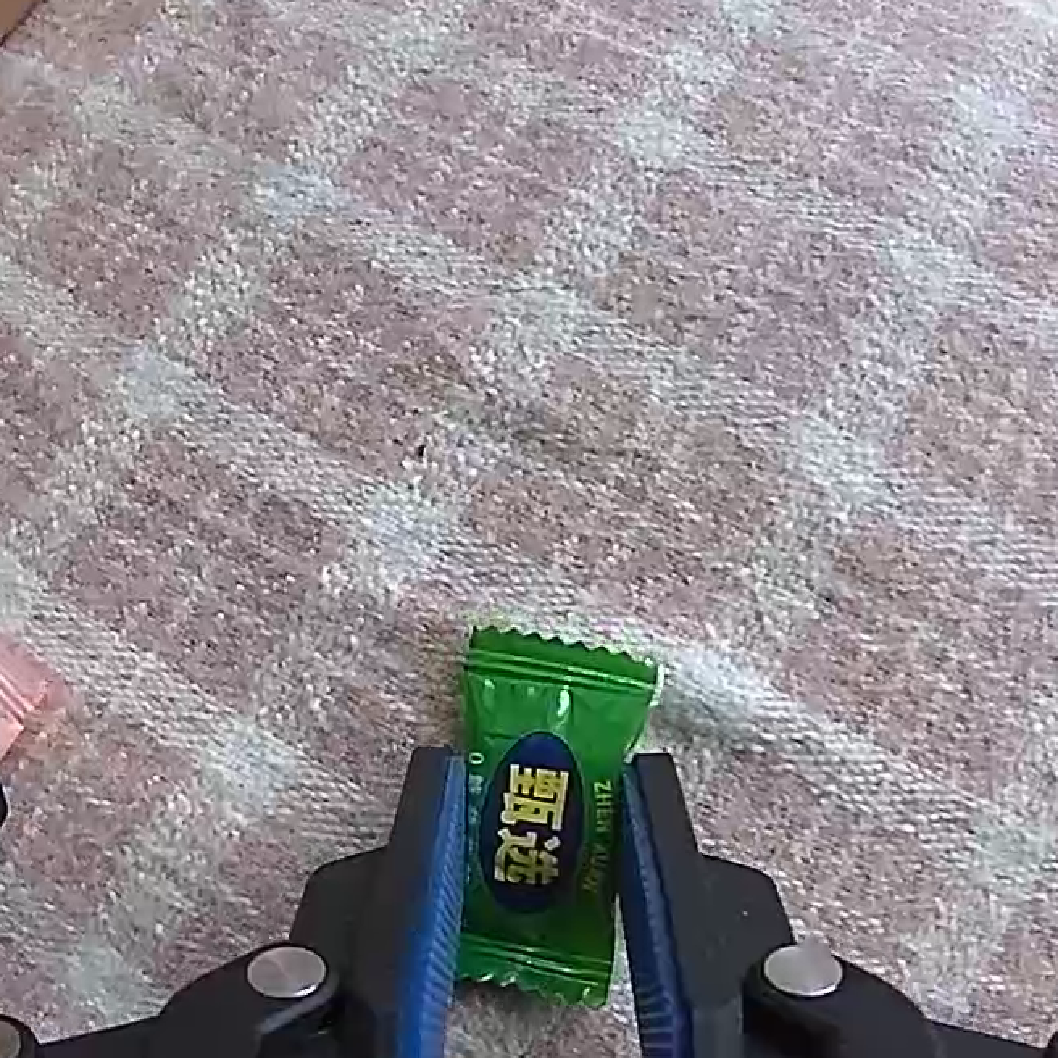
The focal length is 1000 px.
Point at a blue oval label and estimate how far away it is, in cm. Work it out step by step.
Location: (534, 810)
Endpoints: (522, 909), (542, 731)
Size in the image = √((542 − 522)² + (909 − 731)²) = 179 px
True size ≈ 2.2 cm
Distance = focal length × true size / size in the image = 1000 × 2.2 / 179 = 12.3 cm
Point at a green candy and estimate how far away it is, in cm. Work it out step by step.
Location: (552, 708)
Endpoints: (512, 985), (565, 642)
Size in the image = √((565 − 512)² + (985 − 642)²) = 347 px
True size ≈ 4.5 cm
Distance = focal length × true size / size in the image = 1000 × 4.5 / 347 = 13.0 cm
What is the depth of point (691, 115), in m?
0.16
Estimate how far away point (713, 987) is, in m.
0.08
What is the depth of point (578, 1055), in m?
0.12
